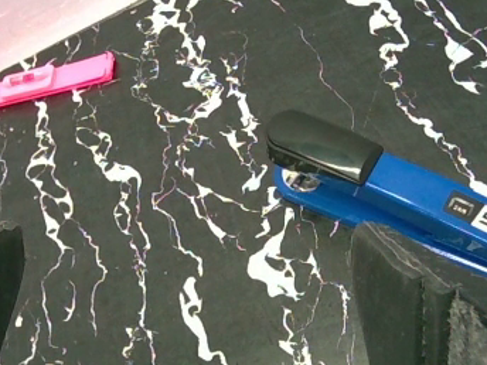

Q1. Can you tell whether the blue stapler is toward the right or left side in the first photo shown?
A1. Right

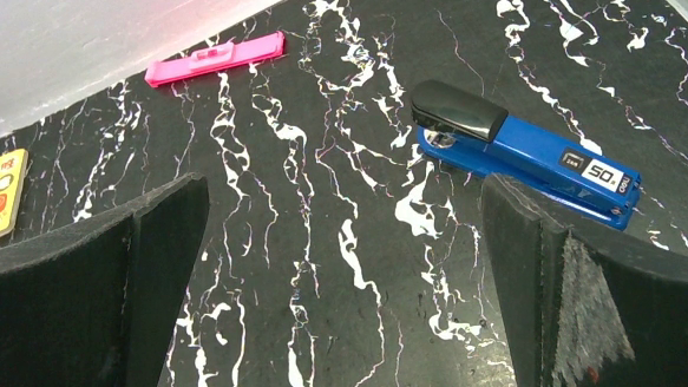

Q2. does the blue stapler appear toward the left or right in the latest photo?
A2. Right

